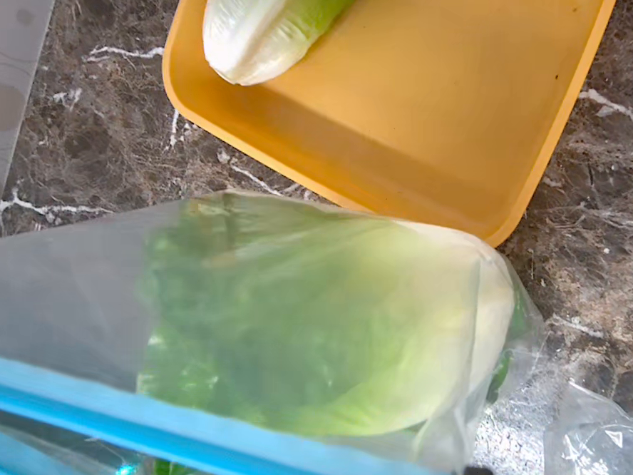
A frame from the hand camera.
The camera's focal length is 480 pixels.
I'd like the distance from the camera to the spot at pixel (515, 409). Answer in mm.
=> 374 mm
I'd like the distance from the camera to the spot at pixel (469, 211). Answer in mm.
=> 392 mm
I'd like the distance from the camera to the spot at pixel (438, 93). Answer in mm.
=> 408 mm
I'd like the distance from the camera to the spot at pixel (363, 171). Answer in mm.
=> 444 mm
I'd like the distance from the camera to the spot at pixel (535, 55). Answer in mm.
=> 362 mm
